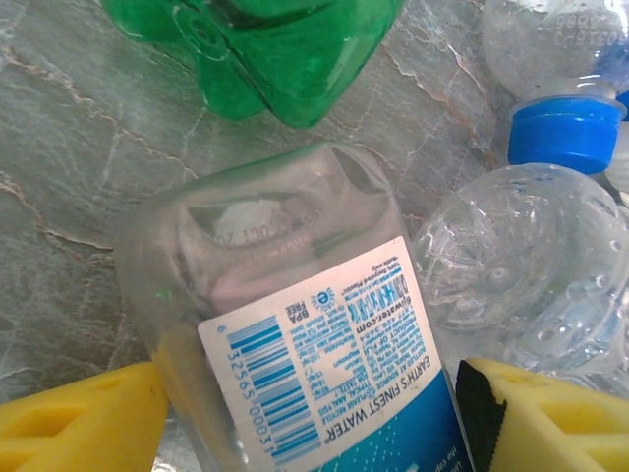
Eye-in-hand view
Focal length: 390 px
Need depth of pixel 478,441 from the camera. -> It's 81 mm away.
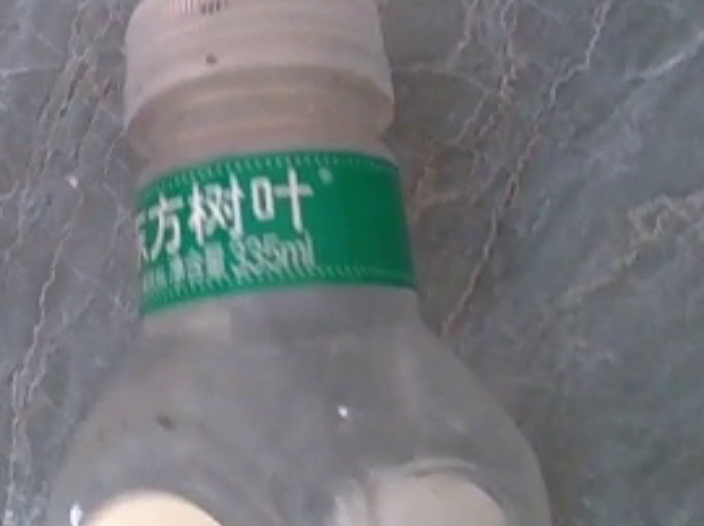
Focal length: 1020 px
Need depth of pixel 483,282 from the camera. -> It's 166 mm away.
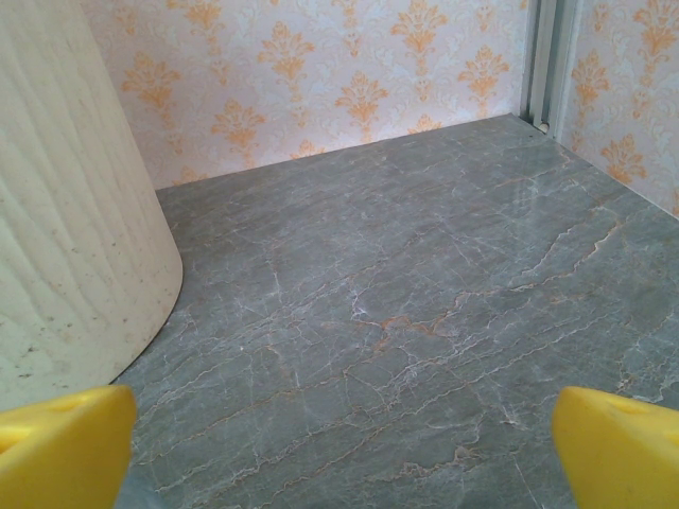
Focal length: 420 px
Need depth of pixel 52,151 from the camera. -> It's 185 mm away.
